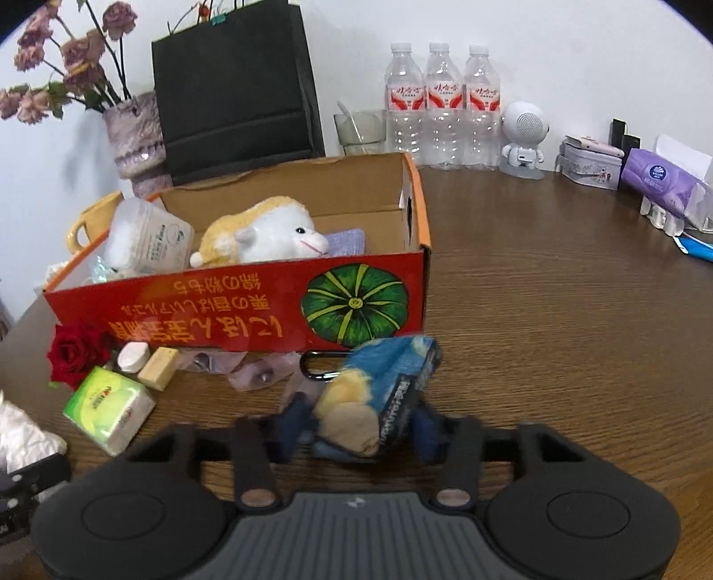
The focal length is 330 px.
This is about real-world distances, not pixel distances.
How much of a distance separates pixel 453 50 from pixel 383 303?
52.0 cm

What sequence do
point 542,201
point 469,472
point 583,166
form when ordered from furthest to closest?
point 583,166 > point 542,201 > point 469,472

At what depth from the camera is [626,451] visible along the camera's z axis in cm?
12.9

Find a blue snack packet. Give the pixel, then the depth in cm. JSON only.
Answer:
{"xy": [383, 388], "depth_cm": 12.8}

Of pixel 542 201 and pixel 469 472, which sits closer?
pixel 469 472

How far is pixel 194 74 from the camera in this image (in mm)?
359

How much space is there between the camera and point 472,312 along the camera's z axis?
0.228 m

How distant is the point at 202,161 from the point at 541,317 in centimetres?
52.5

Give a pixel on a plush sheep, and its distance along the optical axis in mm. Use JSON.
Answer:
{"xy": [268, 232], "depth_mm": 214}

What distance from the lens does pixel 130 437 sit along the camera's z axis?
163 mm

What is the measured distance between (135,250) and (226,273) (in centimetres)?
14.6

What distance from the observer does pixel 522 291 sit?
0.792 ft

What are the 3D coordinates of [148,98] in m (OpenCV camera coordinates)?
(-0.374, -0.390, 0.391)

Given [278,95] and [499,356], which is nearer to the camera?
[499,356]

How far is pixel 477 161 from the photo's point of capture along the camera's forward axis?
510mm

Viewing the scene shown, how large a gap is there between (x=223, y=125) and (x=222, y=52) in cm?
12.5

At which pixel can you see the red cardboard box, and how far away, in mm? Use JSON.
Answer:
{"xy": [241, 308], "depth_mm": 188}

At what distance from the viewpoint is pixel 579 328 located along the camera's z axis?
20.4 cm

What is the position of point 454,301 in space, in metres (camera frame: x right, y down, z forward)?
(0.069, -0.014, 0.239)

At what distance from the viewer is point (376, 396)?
0.414 ft
